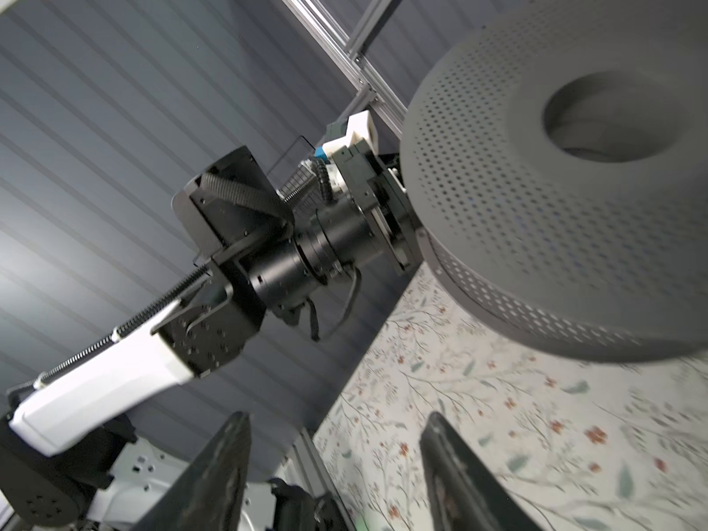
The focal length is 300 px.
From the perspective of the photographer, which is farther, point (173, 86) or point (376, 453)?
point (173, 86)

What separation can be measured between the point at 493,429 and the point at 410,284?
0.404 meters

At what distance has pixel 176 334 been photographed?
23.5 cm

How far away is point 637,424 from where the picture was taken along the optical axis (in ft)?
1.011

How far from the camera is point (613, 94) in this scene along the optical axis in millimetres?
165

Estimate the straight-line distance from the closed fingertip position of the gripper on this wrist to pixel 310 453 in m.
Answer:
0.652

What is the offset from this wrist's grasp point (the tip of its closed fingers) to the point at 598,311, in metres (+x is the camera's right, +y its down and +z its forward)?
(0.100, -0.032, 0.025)

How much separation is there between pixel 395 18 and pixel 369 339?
0.688 meters

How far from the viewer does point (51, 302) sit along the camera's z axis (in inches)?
20.55

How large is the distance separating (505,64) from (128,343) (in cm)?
34.5

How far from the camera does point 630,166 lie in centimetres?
13.5

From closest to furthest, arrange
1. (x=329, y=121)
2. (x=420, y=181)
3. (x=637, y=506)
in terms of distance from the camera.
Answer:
1. (x=420, y=181)
2. (x=637, y=506)
3. (x=329, y=121)

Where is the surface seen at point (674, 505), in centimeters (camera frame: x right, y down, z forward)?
(26.1, 18.3, 26.4)

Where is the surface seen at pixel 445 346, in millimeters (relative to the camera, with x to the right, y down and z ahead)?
(165, 138, 554)

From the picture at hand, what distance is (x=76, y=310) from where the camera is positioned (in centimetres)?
53.8

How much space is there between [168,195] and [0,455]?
45.9 cm

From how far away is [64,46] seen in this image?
1.695ft

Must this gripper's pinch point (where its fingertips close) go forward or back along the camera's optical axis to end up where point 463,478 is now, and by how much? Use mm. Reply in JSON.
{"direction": "back", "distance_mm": 27}

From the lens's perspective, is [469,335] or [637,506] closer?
[637,506]

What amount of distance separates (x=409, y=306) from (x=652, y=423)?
0.443 metres

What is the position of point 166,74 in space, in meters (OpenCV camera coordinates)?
(-0.390, -0.372, 0.588)

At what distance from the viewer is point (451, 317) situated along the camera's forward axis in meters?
0.592

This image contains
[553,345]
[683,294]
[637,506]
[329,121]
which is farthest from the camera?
[329,121]

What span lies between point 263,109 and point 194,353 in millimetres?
596

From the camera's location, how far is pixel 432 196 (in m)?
0.164

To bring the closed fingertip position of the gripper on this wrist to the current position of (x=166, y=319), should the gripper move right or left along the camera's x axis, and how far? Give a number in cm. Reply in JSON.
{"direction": "left", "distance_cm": 15.0}

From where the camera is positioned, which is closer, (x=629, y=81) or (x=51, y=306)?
(x=629, y=81)
